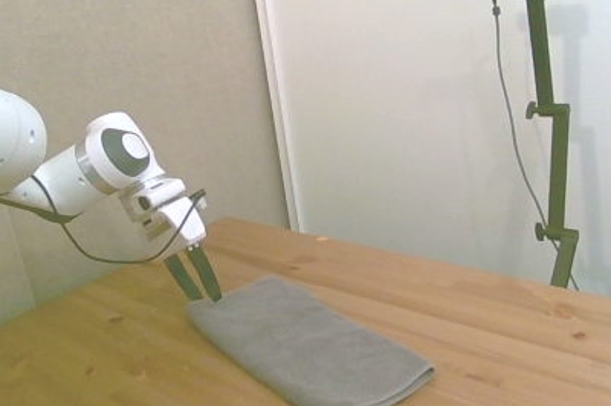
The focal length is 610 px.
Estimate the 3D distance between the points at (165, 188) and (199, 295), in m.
0.219
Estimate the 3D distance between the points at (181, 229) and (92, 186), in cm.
14.4
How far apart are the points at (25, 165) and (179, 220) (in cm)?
27.6
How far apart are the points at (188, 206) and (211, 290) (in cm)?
14.3
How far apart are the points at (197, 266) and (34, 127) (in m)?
0.364
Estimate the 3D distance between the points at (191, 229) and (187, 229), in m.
0.007
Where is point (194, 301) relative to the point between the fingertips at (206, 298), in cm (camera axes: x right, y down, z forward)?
-2.6, 1.2, 2.8
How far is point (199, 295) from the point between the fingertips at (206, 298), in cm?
4.0
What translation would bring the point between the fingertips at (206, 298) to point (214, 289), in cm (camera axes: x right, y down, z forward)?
1.9, -2.4, -4.0
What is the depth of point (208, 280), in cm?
97.0
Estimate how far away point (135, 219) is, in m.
0.987
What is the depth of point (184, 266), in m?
1.051
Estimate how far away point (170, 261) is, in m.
1.042
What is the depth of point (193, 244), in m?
0.962
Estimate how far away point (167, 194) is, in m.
0.943
